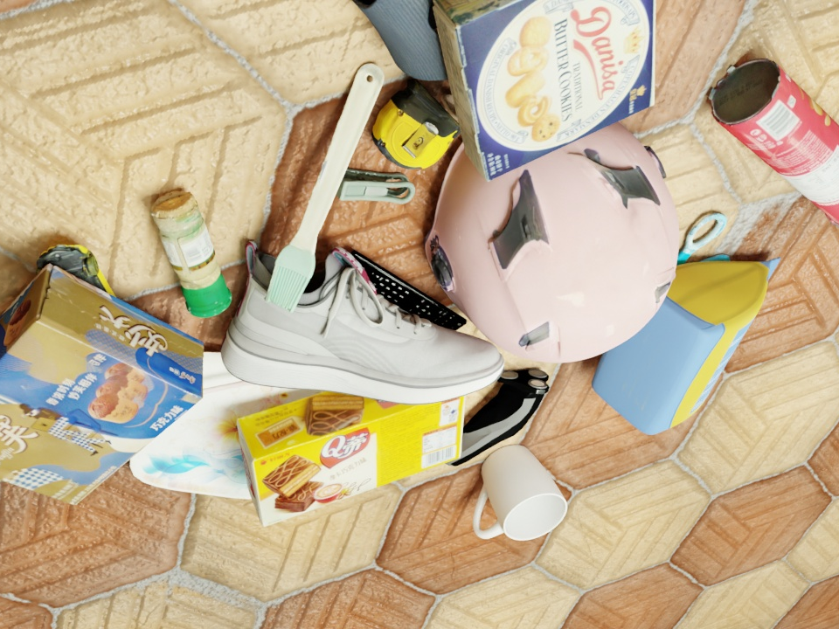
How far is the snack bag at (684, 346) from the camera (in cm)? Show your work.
Opposite edges: (778, 259), (635, 428)
Actual span across the line of sight ≈ 24.5 cm
Span in the image = √((778 - 635)² + (428 - 259)²) = 221 px
Focal length ≈ 800 px
Depth = focal length × actual span / span in the image = 800 × 24.5 / 221 = 88.7 cm
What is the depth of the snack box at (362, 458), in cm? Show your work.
Opposite edges: (247, 474), (463, 405)
Actual span across the line of sight ≈ 23.7 cm
Span in the image = √((463 - 247)² + (474 - 405)²) = 227 px
Depth = focal length × actual span / span in the image = 800 × 23.7 / 227 = 83.5 cm
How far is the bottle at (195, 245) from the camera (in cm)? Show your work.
Opposite edges: (167, 191), (215, 316)
Actual span across the line of sight ≈ 11.5 cm
Span in the image = √((215 - 167)² + (316 - 191)²) = 134 px
Depth = focal length × actual span / span in the image = 800 × 11.5 / 134 = 68.7 cm
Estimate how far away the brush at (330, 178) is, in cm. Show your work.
Opposite edges: (370, 62), (279, 307)
Actual span across the line of sight ≈ 21.9 cm
Span in the image = √((370 - 279)² + (307 - 62)²) = 261 px
Depth = focal length × actual span / span in the image = 800 × 21.9 / 261 = 67.1 cm
